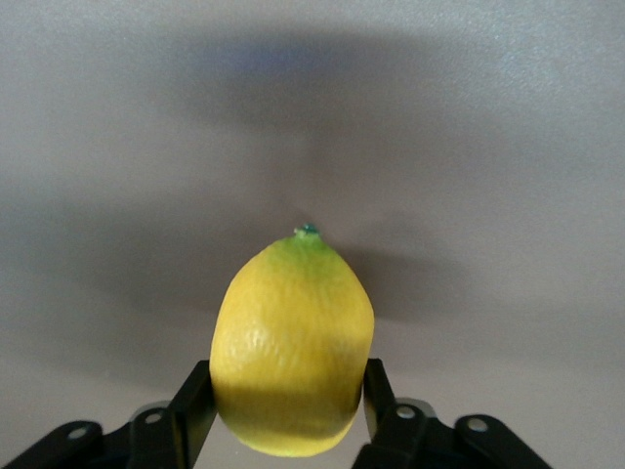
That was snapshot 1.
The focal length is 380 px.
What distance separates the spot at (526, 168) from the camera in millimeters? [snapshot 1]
148 mm or so.
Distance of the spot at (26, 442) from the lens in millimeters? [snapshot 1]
Close to 301 mm.
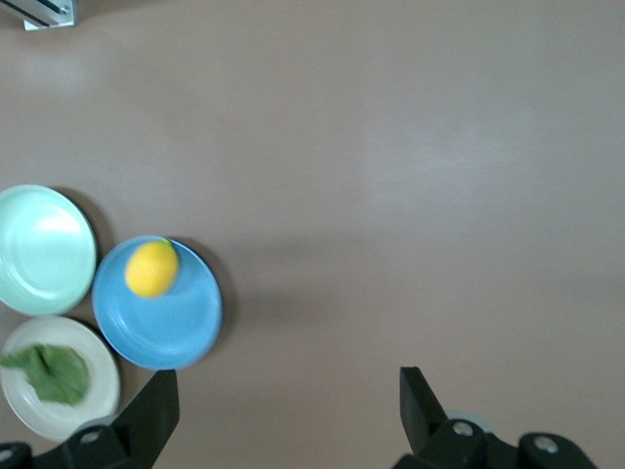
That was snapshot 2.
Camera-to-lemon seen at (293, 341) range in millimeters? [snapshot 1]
Approximately 124 mm.
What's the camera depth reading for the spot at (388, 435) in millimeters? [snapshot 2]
539 mm, roughly.
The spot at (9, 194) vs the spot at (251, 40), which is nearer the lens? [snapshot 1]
The spot at (251, 40) is closer to the camera.
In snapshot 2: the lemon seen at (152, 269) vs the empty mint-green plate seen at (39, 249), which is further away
It would be the empty mint-green plate.
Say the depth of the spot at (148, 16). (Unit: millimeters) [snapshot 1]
Roughly 150 mm from the viewpoint.
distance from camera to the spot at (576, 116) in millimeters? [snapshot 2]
The spot at (576, 116) sits about 470 mm away.
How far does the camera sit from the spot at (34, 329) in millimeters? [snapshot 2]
595 mm, roughly.
